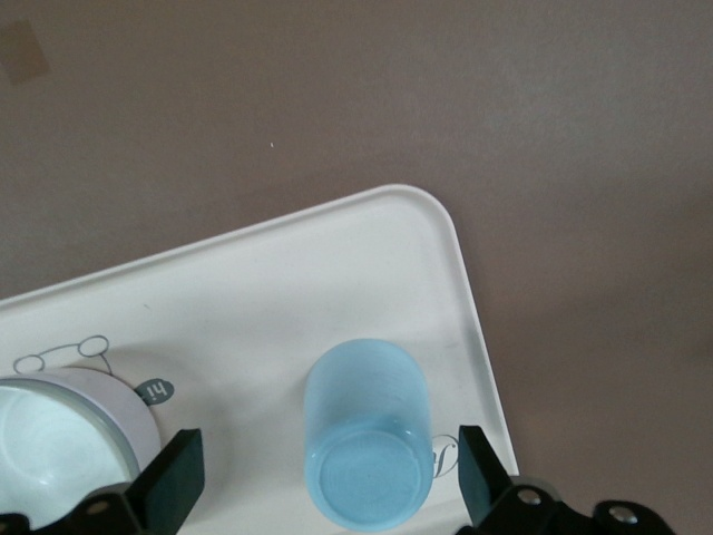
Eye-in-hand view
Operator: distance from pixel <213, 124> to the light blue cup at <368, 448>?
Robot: The distance of pixel <213, 124> from the light blue cup at <368, 448> is about 0.191 meters.
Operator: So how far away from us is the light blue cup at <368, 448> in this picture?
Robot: From the viewpoint of this photo, the light blue cup at <368, 448> is 0.167 meters away.
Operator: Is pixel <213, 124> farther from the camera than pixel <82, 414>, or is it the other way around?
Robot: Between pixel <213, 124> and pixel <82, 414>, the more distant from the lens is pixel <213, 124>.
